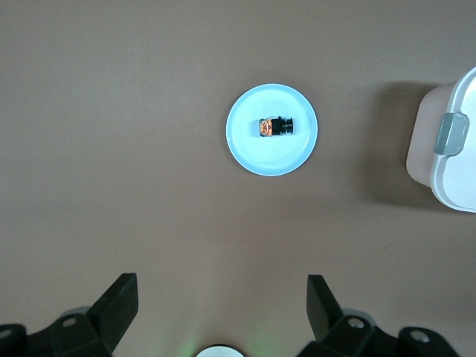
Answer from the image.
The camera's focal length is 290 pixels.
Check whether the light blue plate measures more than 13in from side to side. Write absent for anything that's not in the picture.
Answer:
No.
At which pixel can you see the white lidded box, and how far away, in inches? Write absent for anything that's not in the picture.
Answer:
x=446, y=160, 17.9in
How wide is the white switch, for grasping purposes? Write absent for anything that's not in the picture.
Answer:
absent
